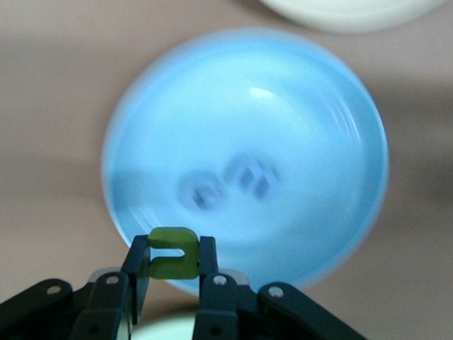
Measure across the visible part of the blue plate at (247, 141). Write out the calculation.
Actual span: about 21.3 cm
Opposite edges: (117, 107), (382, 201)
Apparent span = sqrt((382 - 117)^2 + (201 - 107)^2) = 281 px
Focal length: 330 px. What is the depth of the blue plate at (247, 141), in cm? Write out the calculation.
Depth = focal length * actual span / apparent span = 330 * 21.3 / 281 = 25.0 cm
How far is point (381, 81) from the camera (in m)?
0.238
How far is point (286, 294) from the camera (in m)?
0.107
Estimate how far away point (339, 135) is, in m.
0.239
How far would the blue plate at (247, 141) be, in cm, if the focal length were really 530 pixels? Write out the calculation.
Depth = focal length * actual span / apparent span = 530 * 21.3 / 281 = 40.2 cm
